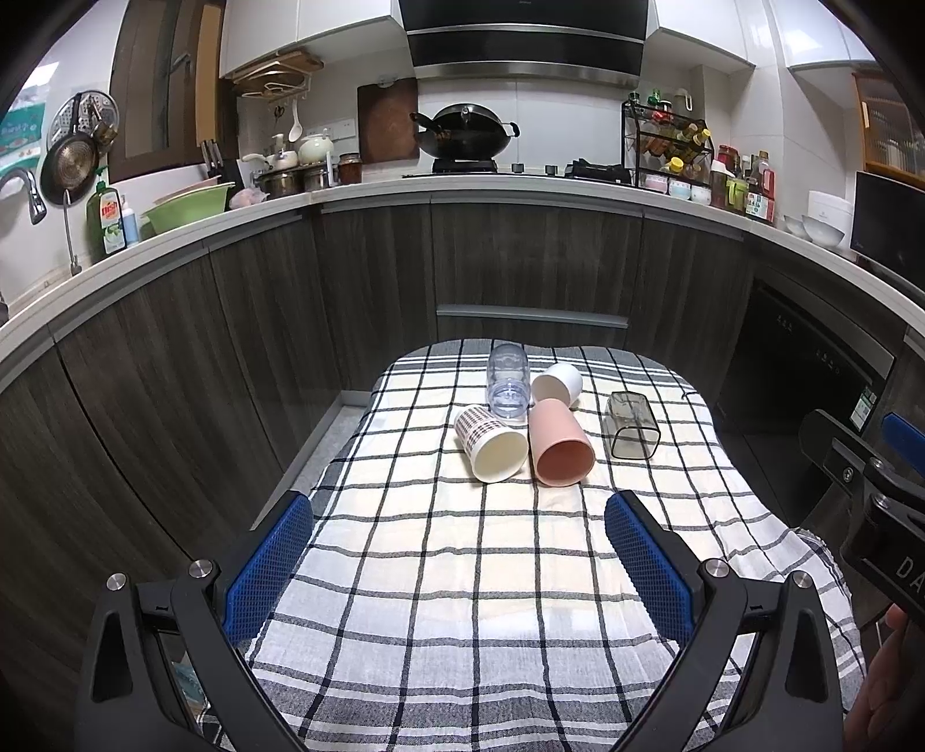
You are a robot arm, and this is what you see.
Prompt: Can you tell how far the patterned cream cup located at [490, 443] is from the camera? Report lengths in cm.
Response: 40.8

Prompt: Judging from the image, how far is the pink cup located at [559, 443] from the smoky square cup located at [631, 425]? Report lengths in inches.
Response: 4.5

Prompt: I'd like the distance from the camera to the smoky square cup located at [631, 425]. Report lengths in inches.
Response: 17.5

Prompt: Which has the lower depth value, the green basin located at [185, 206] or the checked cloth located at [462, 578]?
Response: checked cloth

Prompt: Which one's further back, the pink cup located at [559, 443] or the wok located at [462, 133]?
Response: wok

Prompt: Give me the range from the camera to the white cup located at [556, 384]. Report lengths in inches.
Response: 20.1

